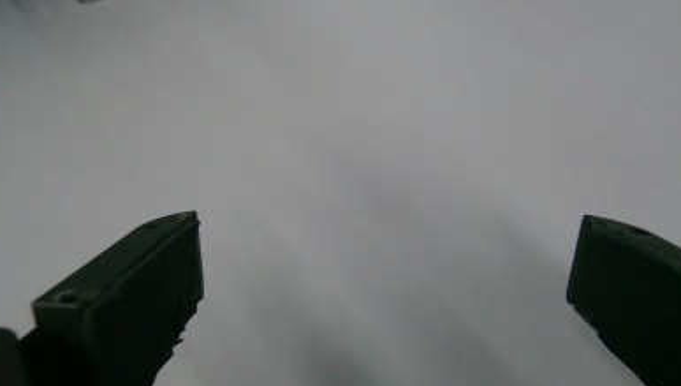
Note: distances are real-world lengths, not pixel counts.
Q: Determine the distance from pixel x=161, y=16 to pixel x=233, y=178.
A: 0.158 m
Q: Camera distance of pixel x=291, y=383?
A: 0.119 m
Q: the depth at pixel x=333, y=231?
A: 0.149 m
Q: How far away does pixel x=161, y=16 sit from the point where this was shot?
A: 0.255 m
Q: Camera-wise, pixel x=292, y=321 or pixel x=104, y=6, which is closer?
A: pixel x=292, y=321
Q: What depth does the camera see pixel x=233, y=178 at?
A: 0.169 m
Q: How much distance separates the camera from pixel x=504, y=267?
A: 0.134 m
